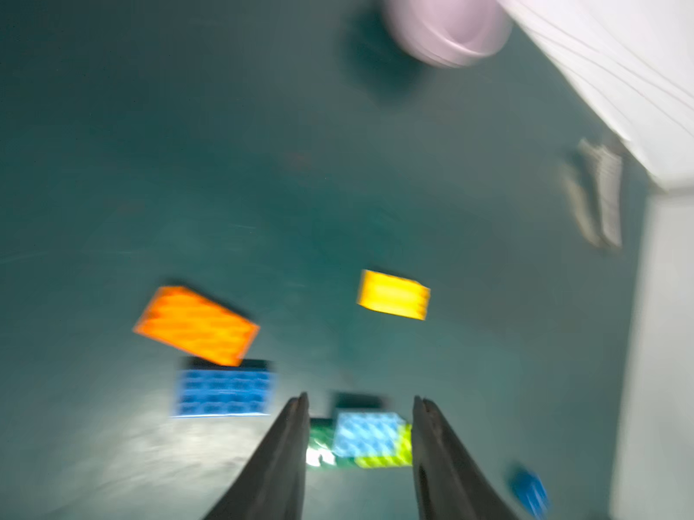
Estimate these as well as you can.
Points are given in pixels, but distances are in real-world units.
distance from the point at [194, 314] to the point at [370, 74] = 0.255 m
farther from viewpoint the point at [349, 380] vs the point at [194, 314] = the point at [349, 380]
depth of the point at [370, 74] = 0.282 m
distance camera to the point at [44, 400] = 0.193 m
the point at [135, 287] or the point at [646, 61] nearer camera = the point at [135, 287]
